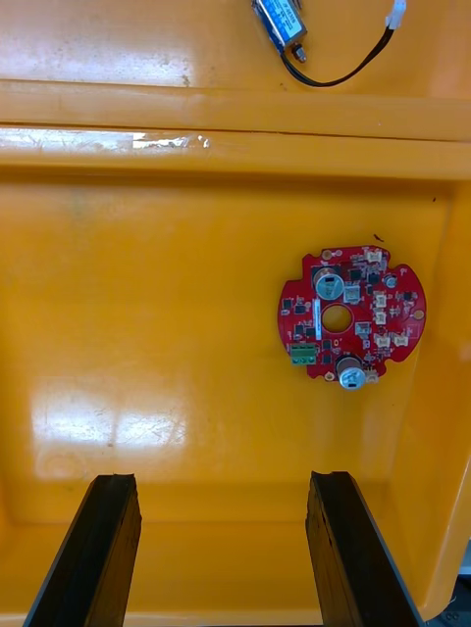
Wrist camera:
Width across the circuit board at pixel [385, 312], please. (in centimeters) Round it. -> 9
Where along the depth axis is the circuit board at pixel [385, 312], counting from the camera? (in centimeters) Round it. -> 24
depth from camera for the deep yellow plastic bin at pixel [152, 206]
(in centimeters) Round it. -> 23
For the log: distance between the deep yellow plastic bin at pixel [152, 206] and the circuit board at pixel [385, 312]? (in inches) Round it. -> 6
